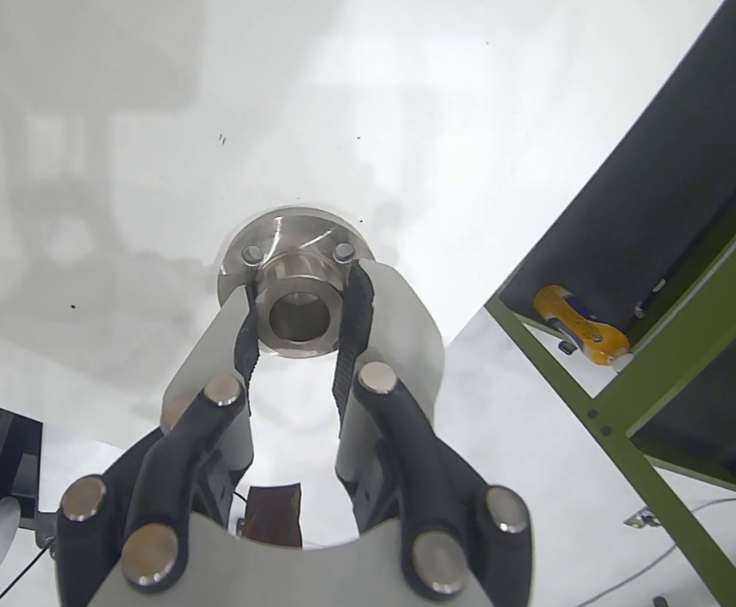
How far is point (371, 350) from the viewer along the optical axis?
95mm

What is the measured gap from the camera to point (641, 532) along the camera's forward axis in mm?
1600

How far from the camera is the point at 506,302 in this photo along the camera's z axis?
76.7 centimetres

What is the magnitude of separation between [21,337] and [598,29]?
22.1cm

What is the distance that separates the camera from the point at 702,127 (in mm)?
645

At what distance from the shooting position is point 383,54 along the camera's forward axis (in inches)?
4.10

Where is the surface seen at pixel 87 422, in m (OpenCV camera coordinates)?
(-0.127, 0.055, 0.155)

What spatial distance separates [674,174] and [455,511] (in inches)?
32.57

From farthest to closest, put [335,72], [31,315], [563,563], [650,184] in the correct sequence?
[563,563], [650,184], [31,315], [335,72]

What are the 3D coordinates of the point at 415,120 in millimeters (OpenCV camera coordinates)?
(13, -54, 114)

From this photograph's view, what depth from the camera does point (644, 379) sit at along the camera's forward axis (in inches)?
17.73

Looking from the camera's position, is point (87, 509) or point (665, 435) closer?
point (87, 509)

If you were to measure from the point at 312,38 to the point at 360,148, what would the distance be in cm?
3.2

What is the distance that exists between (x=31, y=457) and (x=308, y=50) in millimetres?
810

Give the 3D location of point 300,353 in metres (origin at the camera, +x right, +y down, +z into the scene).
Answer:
(-0.023, 0.017, 0.123)

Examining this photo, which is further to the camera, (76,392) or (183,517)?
(76,392)

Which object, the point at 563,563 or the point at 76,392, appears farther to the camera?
the point at 563,563

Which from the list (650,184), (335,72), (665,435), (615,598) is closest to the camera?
(335,72)

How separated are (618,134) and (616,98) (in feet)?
0.04

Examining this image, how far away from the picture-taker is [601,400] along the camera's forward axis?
0.48 m

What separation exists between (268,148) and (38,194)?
0.08 meters

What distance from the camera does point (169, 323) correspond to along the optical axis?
5.34 inches

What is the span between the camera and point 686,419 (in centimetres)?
52.9
